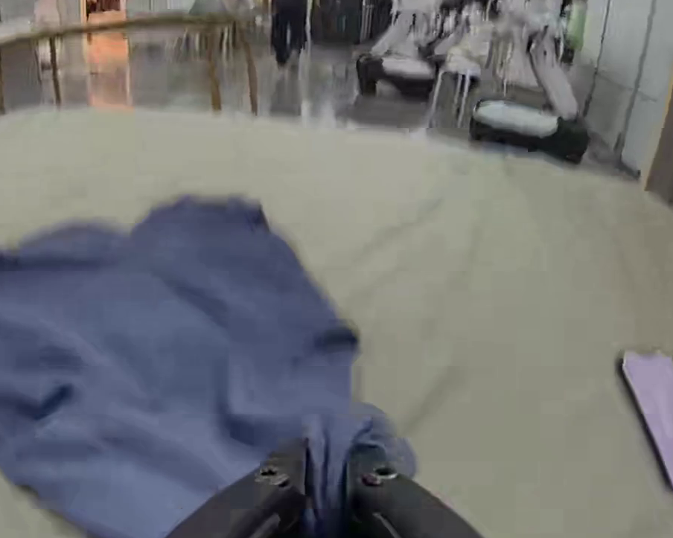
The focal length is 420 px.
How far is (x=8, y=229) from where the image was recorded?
488 mm

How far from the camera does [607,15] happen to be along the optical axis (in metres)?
2.793

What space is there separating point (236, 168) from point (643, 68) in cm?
314.1

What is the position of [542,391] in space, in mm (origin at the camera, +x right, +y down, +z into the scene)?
(186, 110, 343)

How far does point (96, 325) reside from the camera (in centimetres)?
33.5

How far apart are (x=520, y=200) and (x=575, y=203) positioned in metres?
0.133

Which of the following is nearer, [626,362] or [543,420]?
[543,420]

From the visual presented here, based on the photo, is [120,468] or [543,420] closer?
[120,468]

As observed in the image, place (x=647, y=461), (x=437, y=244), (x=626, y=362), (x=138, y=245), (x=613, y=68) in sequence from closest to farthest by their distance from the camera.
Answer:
(x=647, y=461)
(x=626, y=362)
(x=138, y=245)
(x=437, y=244)
(x=613, y=68)

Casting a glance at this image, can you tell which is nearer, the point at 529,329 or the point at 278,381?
the point at 278,381

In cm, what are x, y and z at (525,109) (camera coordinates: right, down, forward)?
(108.1, -90.5, 214.7)

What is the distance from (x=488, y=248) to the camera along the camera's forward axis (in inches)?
21.55

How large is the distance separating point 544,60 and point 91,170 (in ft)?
7.653

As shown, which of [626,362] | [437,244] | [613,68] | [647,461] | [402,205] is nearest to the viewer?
[647,461]

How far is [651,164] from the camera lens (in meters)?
0.859

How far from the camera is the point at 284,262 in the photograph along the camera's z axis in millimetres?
454

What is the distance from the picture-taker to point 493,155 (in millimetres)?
939

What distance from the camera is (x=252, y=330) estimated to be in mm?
358

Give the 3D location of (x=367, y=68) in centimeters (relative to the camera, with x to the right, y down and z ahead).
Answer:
(28.0, -176.7, 345.9)

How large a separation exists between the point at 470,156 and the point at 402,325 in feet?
2.077

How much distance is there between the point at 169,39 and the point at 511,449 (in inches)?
297.27

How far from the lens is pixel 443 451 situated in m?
0.289

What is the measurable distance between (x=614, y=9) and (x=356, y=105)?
2479mm
